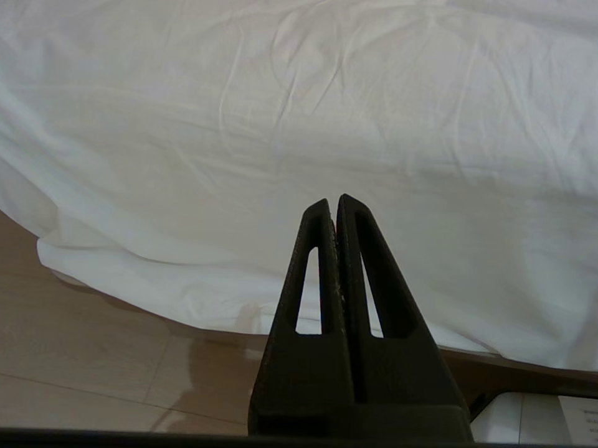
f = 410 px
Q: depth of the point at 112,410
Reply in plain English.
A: Depth: 0.694 m.
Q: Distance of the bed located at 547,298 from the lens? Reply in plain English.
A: 0.372 m, roughly.
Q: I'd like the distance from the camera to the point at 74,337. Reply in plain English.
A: It's 0.775 m away.
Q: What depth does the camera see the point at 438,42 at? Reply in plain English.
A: Depth: 0.347 m.
